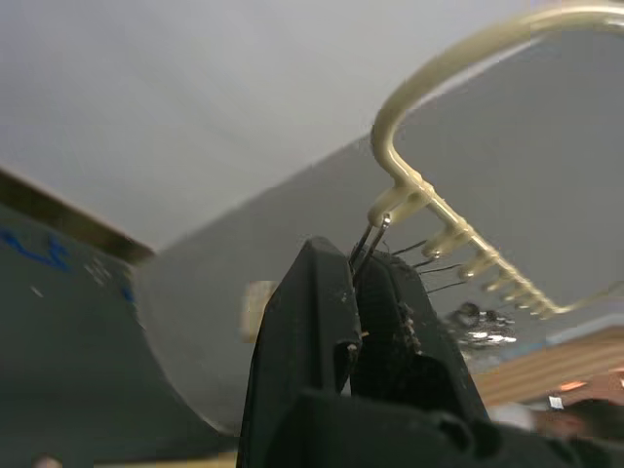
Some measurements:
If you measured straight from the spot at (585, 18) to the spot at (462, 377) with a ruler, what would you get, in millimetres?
102 mm.
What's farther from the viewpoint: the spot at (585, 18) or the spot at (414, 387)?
The spot at (585, 18).
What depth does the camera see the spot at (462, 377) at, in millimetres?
63 mm.
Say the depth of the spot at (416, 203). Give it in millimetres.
95 mm.
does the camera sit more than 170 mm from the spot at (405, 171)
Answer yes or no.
No.
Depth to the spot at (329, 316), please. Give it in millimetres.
66 mm.
